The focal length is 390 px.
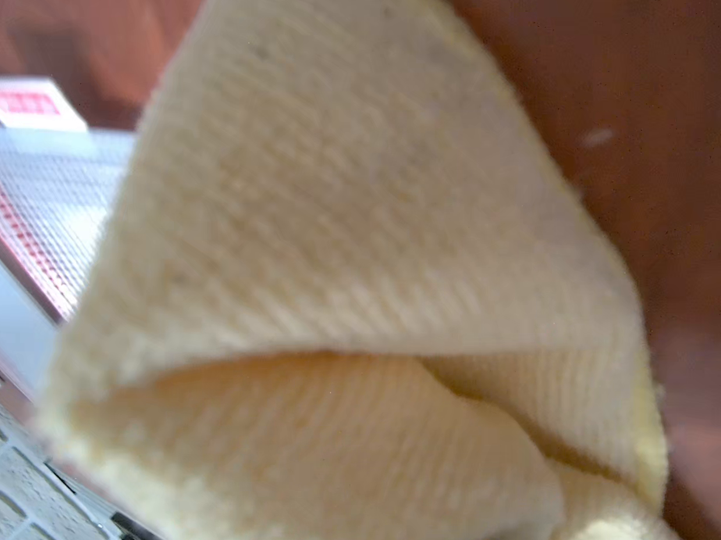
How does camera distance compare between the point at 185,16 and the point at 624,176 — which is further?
the point at 185,16

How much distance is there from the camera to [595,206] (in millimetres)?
57

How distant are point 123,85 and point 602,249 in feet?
0.37

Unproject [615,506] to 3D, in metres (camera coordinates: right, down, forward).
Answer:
(0.053, 0.046, 0.075)

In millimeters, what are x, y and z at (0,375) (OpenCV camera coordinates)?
(-353, 98, 441)

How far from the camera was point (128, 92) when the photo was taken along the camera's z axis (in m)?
0.10

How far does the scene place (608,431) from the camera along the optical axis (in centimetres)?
7.3

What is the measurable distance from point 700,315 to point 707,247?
0.038 feet

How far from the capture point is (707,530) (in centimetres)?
7.5

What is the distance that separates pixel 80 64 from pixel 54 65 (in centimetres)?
1.1

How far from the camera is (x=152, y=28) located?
8.8cm

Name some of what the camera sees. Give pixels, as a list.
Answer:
- cloth (351,227)

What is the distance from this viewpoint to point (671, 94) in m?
0.04

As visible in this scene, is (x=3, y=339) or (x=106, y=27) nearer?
(x=106, y=27)

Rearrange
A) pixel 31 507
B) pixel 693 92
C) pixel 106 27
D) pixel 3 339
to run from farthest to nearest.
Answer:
pixel 31 507, pixel 3 339, pixel 106 27, pixel 693 92

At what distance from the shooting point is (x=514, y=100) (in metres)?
0.06

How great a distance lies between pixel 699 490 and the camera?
0.07 m

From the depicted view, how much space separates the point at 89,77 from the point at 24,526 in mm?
858
